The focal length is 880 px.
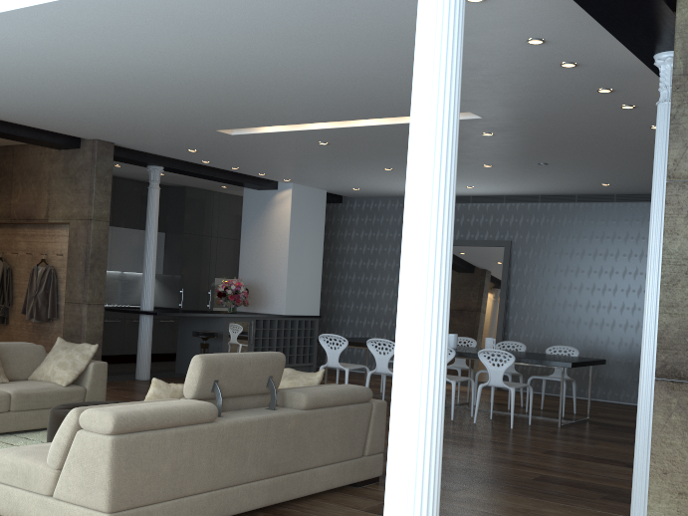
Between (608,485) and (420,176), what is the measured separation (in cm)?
464

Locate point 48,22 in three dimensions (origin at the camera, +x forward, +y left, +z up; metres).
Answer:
(5.84, 1.94, 1.54)

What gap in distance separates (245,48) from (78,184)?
206 inches

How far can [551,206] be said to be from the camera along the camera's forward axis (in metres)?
13.3

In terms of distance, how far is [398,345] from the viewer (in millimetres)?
2865

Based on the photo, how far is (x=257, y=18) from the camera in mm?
5488

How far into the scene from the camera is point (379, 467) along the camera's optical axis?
6245mm

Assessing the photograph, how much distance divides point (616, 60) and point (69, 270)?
7.19m

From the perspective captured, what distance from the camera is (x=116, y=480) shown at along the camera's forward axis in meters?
4.23

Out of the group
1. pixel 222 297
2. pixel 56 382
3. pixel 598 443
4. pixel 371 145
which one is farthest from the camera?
pixel 222 297

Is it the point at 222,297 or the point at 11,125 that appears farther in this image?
the point at 222,297

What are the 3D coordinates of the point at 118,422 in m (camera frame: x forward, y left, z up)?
(4.23, 1.09, -0.80)

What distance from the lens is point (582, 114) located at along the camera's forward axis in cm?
766

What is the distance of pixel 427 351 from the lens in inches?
111

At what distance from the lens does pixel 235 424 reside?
494 cm

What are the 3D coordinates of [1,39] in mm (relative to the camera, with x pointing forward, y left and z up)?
(6324, 2437, 1553)

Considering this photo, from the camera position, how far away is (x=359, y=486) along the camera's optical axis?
608 cm

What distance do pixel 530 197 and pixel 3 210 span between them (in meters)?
7.56

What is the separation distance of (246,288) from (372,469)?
7.38 metres

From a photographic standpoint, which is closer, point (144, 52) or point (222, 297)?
point (144, 52)

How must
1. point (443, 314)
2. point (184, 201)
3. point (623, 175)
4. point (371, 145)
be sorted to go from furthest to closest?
point (184, 201) > point (623, 175) > point (371, 145) > point (443, 314)

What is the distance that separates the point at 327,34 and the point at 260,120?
3131 mm

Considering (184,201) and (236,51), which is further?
(184,201)
